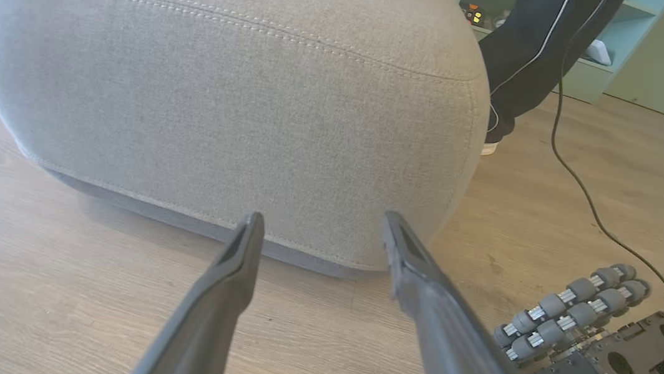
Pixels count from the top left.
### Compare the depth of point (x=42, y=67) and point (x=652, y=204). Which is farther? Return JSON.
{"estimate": "point (x=652, y=204)"}

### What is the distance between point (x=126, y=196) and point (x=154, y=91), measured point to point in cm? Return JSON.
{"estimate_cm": 18.7}

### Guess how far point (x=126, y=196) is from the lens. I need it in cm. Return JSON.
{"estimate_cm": 39.5}

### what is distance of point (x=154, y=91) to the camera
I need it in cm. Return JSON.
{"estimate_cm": 27.5}

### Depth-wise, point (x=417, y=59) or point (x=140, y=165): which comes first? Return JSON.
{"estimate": "point (x=417, y=59)"}

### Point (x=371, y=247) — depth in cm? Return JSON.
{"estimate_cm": 33.6}

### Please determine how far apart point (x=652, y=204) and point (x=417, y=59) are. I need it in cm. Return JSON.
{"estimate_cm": 110.0}

